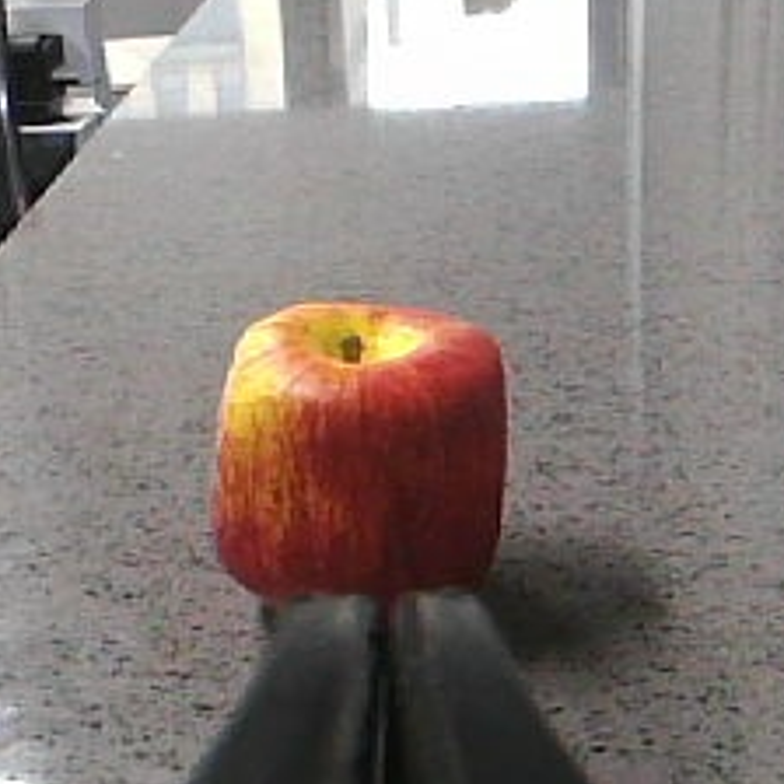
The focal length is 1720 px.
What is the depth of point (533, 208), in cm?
69.1
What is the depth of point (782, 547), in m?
0.40
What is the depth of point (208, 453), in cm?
47.8
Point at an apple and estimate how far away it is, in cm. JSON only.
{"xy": [358, 453], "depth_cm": 34.8}
